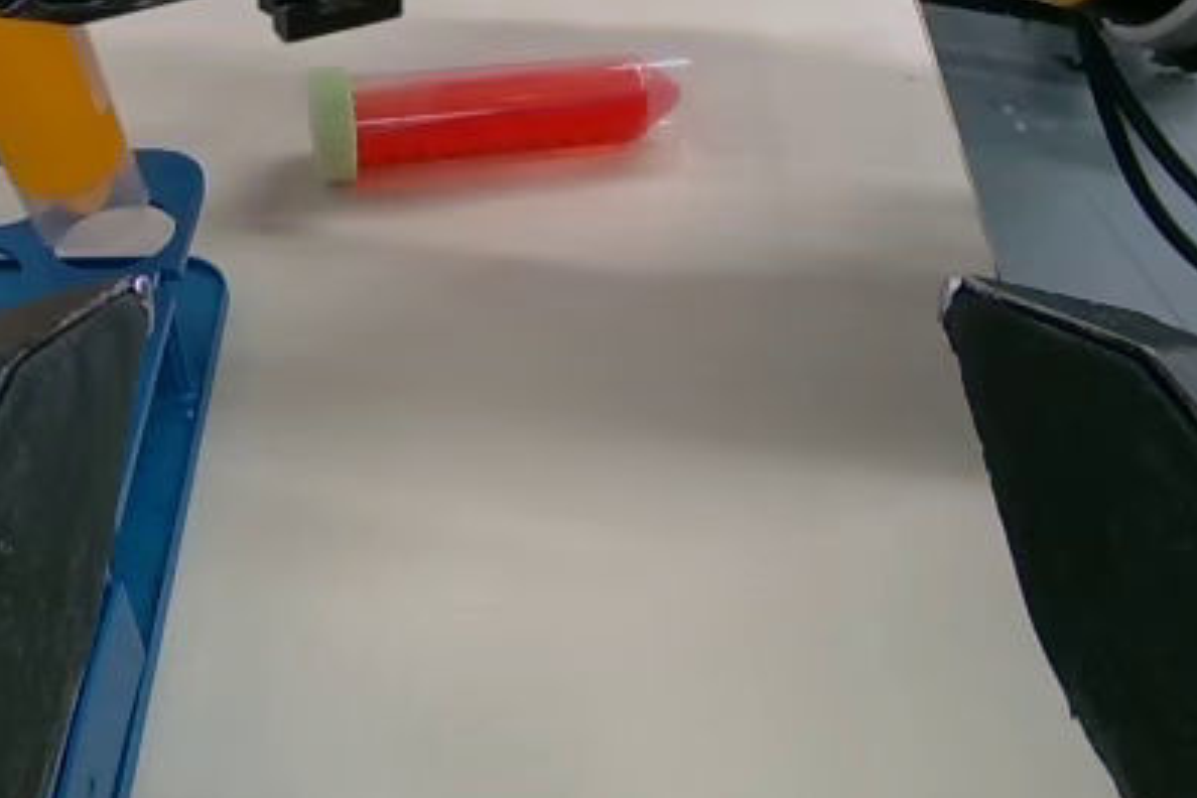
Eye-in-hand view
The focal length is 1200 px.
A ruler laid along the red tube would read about 10 cm.
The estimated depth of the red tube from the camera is 35 cm.
